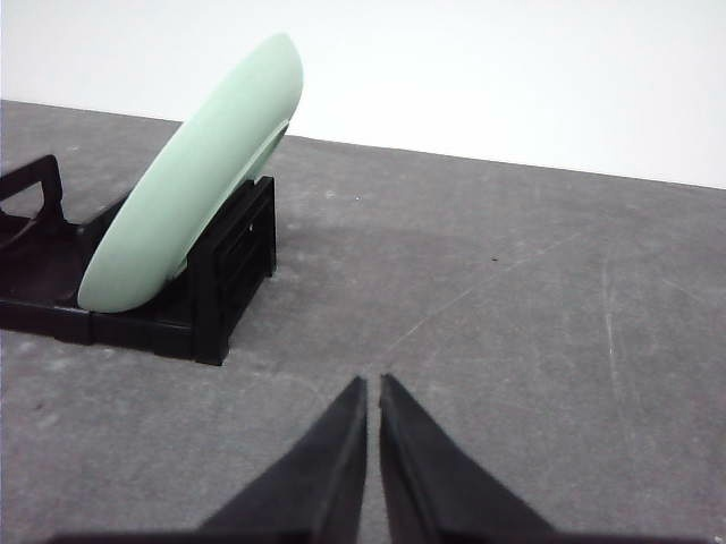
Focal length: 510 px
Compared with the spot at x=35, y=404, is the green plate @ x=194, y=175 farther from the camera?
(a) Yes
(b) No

b

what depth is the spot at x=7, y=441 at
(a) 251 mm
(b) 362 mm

a

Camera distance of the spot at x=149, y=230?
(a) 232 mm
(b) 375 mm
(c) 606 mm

a

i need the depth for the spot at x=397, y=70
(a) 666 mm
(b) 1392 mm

a

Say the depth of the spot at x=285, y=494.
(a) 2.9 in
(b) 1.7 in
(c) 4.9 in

a

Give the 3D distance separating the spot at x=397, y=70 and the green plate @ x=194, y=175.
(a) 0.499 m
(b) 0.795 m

a

